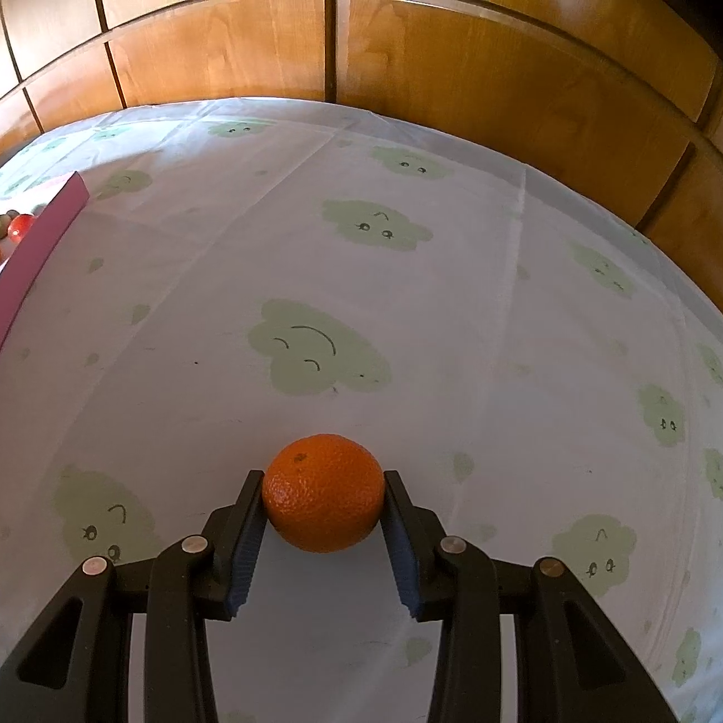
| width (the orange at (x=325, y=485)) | 0.039m |
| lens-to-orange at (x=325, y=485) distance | 0.100m |
